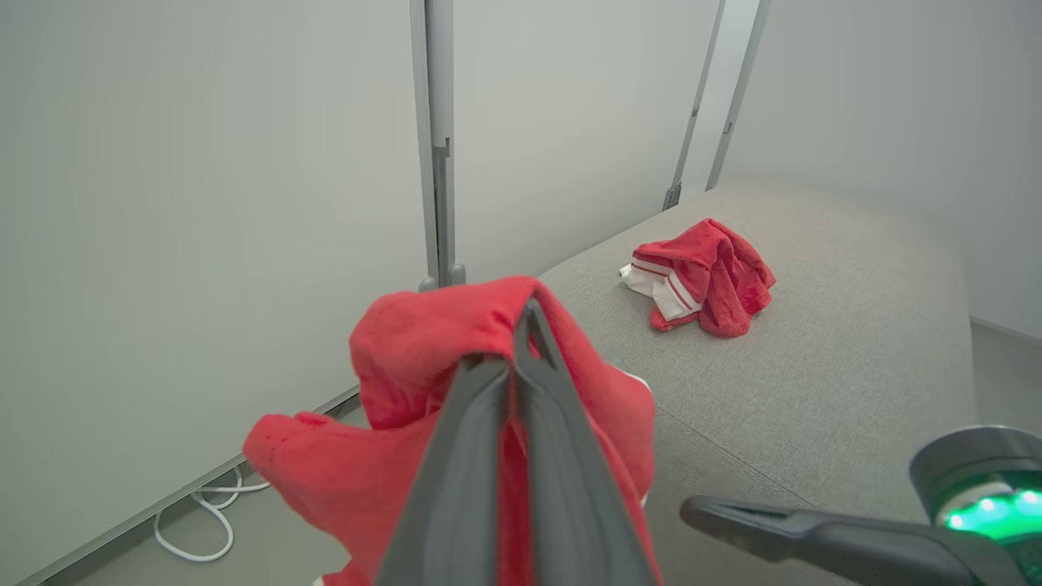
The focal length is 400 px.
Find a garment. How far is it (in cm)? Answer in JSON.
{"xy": [700, 271], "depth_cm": 42.2}
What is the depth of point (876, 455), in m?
0.341
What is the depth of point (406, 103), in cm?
59.9
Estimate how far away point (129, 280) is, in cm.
42.3
